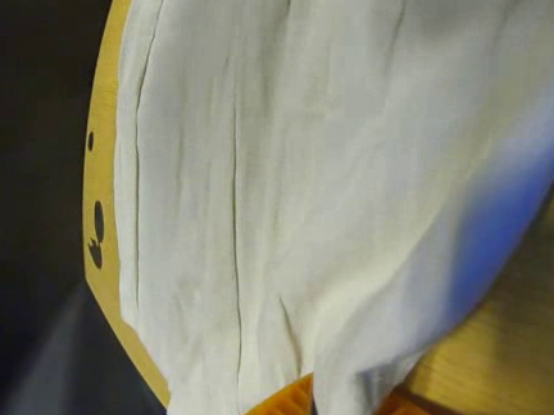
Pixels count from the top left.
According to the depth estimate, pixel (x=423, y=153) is 108 millimeters from the camera.
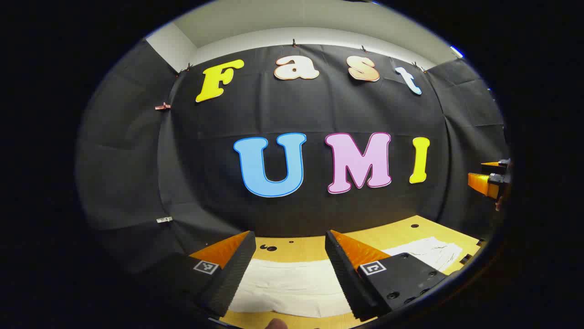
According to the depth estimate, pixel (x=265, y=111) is 602 millimeters from the camera.
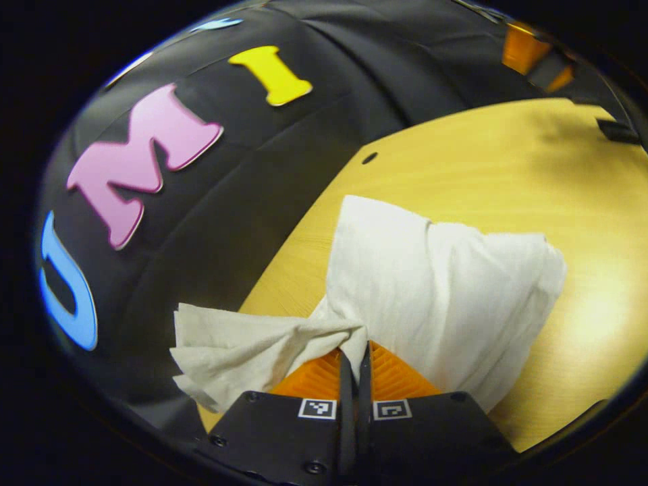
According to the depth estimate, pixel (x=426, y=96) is 527 millimeters from the camera.
